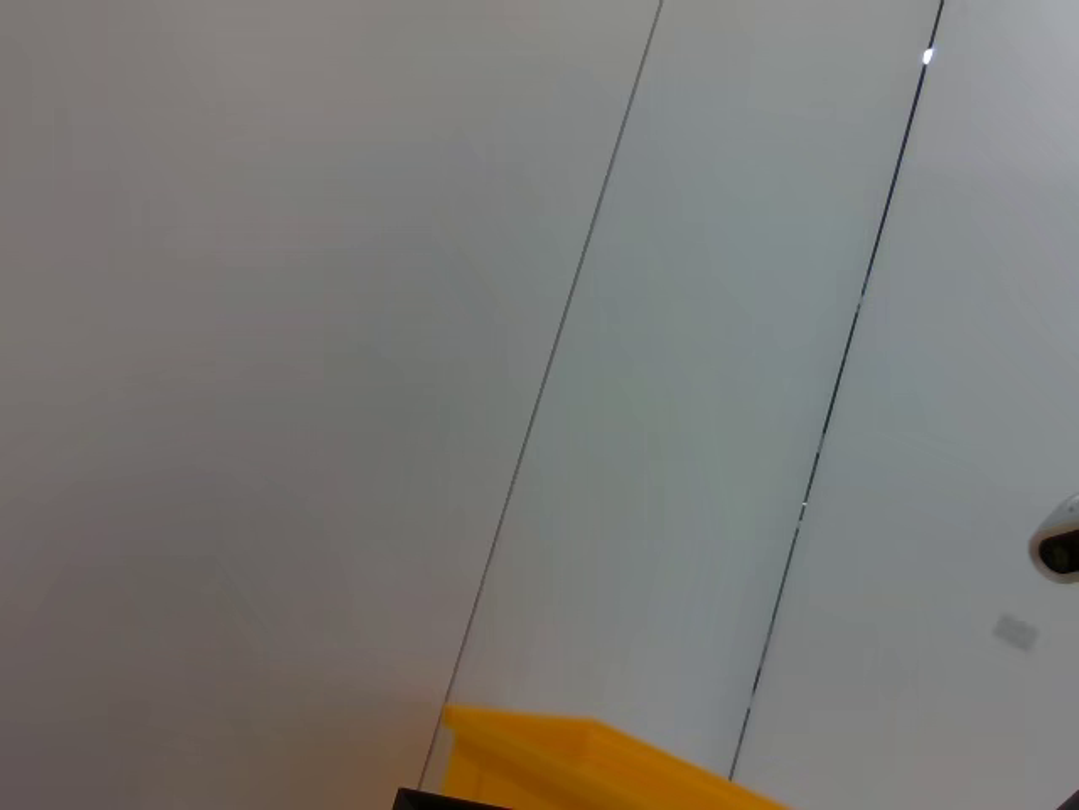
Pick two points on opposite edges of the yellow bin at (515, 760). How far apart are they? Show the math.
Real span ≈ 16.1 cm
Edge pixels: (452, 754), (732, 783)
Apparent span = sqrt((732 - 452)^2 + (783 - 754)^2) = 281 px
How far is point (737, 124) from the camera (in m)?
0.785
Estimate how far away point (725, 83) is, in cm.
76.6
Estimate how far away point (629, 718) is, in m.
0.794
